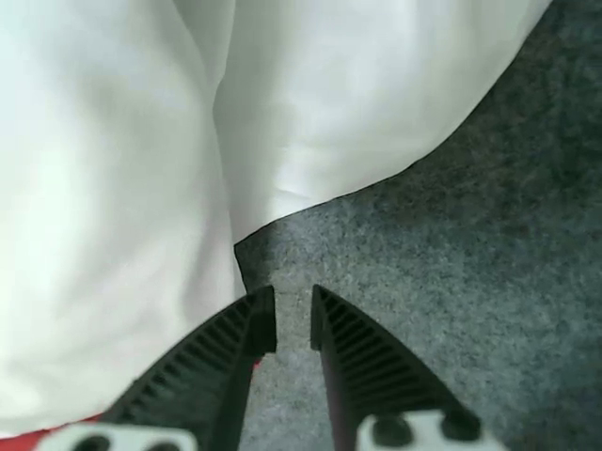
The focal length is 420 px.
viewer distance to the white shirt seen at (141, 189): 10.5 cm
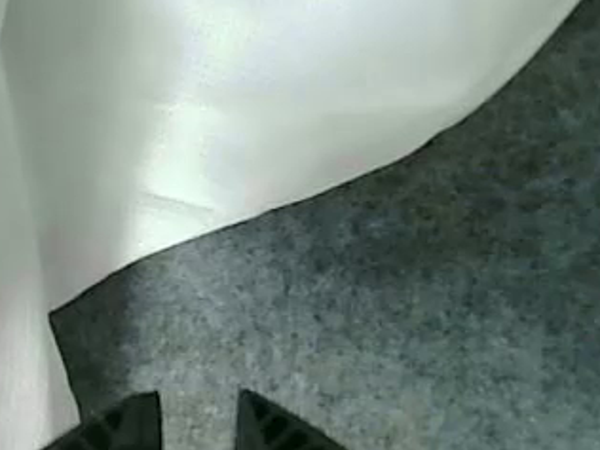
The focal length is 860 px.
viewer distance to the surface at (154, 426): 12.1 cm
